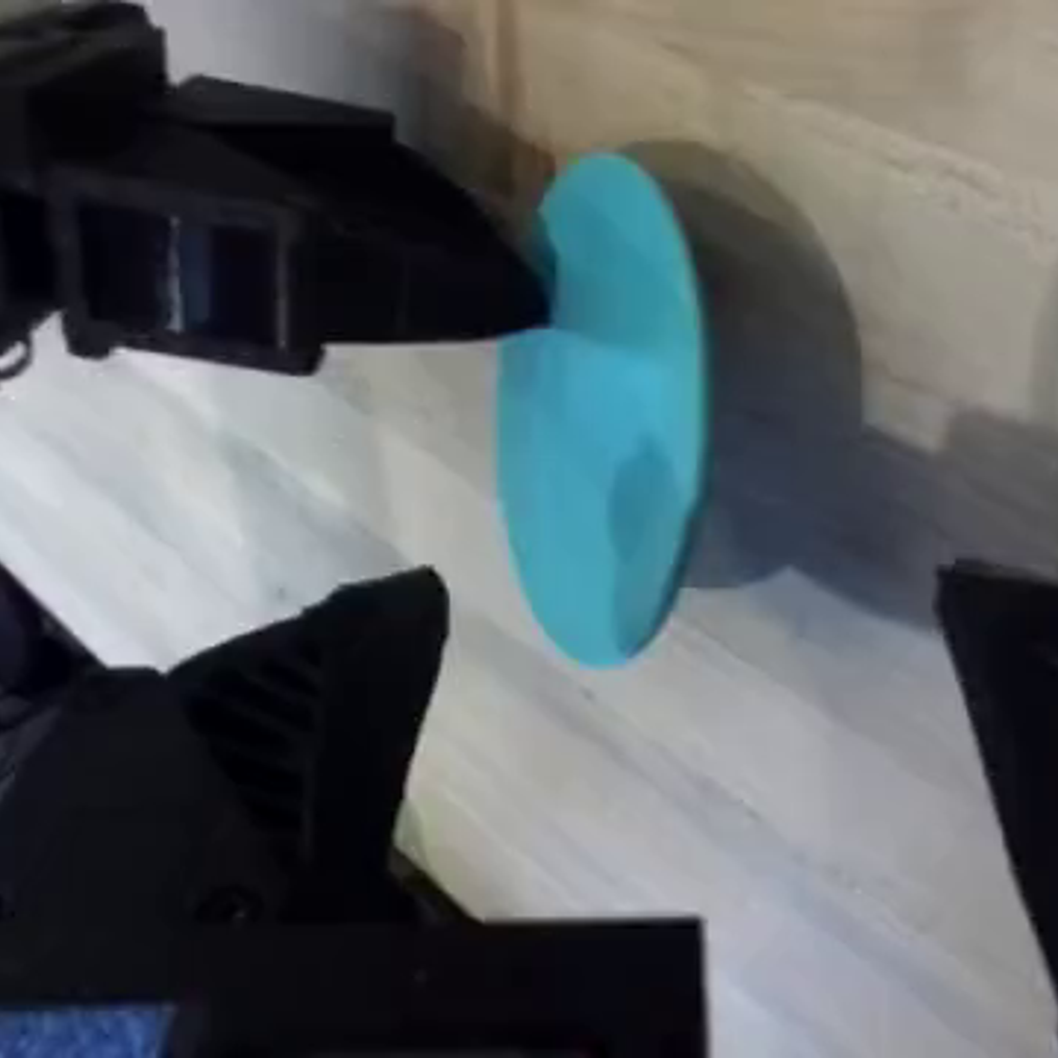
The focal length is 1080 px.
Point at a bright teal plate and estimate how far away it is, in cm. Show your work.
Position in the image: (603, 371)
Endpoints: (602, 157), (602, 665)
Apparent size = 665 - 157 = 508 px
Real size ≈ 11.2 cm
Distance = focal length × real size / apparent size = 1080 × 11.2 / 508 = 23.8 cm
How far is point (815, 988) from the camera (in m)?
0.307
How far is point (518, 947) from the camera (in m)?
0.103
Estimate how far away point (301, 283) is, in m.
0.224
